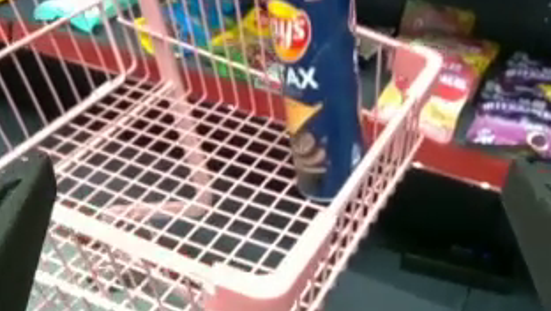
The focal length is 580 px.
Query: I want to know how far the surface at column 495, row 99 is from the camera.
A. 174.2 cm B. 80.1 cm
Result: B
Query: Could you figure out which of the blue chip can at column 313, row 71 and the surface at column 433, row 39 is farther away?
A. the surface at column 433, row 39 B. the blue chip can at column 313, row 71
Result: A
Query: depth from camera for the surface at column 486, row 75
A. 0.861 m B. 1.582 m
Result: A
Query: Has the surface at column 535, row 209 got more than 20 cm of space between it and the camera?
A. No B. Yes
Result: A
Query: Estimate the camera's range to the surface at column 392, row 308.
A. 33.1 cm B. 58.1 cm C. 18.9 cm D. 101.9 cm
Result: D
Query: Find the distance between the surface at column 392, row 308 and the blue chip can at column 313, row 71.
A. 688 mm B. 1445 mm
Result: A
